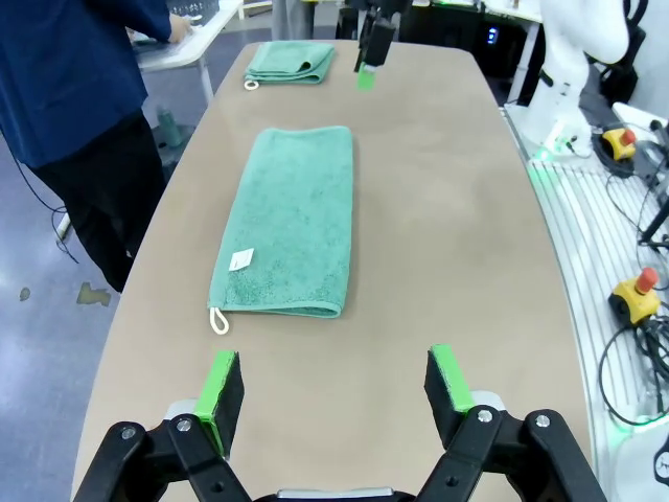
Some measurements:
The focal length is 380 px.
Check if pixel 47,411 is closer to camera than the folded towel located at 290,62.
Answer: No
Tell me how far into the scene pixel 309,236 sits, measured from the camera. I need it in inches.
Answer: Depth: 19.8 in.
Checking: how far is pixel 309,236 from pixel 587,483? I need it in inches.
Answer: ~17.9 in
